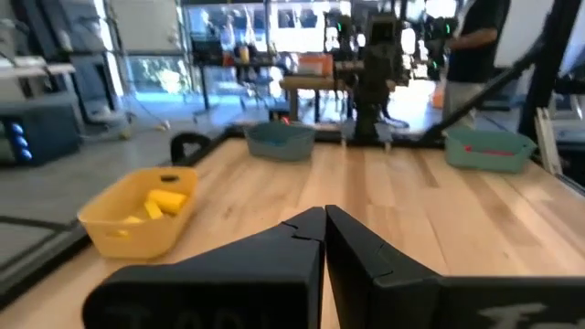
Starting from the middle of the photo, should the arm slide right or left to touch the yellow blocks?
left

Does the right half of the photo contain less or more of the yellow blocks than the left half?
less

